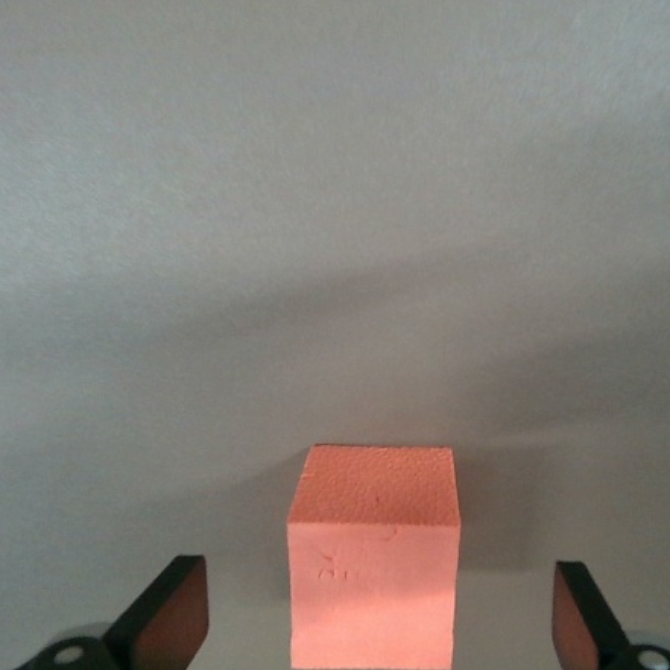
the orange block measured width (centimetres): 5.6
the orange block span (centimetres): 8.1
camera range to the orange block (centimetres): 19.2
